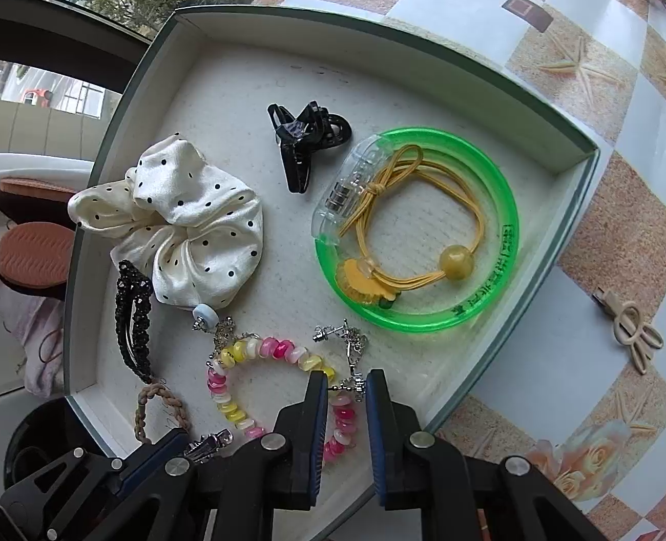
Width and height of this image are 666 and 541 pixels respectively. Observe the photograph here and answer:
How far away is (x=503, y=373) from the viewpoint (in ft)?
0.38

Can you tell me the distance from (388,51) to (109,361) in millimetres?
263

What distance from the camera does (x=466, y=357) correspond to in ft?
0.34

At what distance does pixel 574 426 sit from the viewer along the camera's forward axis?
0.10 m

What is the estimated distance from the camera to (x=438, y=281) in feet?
0.39

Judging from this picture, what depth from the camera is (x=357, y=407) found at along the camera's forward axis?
5.13 inches

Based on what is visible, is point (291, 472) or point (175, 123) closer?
point (291, 472)

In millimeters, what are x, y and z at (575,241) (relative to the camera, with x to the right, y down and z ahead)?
(101, -15, 103)

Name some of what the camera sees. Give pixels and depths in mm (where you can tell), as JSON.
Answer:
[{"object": "bangle", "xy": [455, 310]}, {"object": "spiral tie", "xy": [270, 349]}, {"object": "yellow elastic", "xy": [403, 229], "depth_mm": 122}, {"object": "silver dangling earring", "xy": [353, 347], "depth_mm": 131}, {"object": "beige bow clip", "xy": [633, 332]}, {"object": "scrunchie", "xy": [189, 229], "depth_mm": 129}]

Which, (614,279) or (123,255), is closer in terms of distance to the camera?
(614,279)

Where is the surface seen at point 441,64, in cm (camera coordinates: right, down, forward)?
(3.7, -7.5, 9.1)

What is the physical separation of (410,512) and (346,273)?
0.14 metres

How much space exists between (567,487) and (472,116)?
189 mm

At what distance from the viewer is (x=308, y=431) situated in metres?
0.08

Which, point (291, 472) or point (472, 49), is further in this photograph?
point (472, 49)

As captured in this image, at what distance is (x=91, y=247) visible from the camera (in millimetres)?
161

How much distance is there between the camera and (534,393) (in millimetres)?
111

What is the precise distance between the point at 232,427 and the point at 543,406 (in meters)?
0.16
